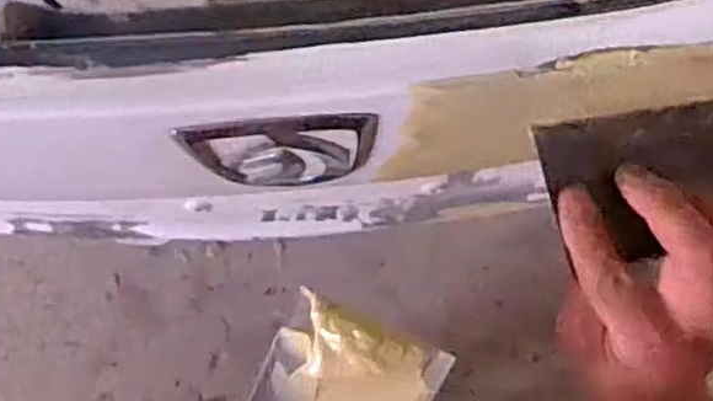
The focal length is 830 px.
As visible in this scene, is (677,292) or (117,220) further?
(117,220)

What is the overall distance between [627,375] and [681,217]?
3.26 inches

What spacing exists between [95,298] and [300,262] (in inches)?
15.95

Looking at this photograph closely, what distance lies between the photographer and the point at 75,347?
1612 mm

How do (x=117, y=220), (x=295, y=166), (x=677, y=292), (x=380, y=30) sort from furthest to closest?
1. (x=117, y=220)
2. (x=295, y=166)
3. (x=380, y=30)
4. (x=677, y=292)

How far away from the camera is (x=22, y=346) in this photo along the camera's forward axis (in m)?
1.61

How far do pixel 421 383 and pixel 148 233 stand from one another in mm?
601

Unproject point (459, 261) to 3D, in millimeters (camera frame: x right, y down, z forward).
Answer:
(199, 119, 1597)

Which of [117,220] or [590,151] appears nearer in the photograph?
[590,151]

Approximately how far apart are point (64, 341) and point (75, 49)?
4.344 feet

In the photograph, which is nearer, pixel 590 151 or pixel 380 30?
pixel 590 151

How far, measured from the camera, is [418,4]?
425 millimetres

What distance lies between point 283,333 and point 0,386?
1433 mm

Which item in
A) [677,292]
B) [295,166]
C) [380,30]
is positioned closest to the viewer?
[677,292]

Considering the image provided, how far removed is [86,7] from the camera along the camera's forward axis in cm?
41.8

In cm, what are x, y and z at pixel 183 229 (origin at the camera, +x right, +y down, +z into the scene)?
(-18.7, 3.2, 90.9)

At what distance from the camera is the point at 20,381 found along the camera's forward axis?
1611mm

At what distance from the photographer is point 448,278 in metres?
1.60

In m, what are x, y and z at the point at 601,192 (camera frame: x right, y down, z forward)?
(0.115, -0.003, 0.388)

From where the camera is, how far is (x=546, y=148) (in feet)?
1.23

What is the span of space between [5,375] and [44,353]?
8.8 cm

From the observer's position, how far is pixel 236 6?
42.5 cm

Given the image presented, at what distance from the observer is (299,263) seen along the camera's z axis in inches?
63.35
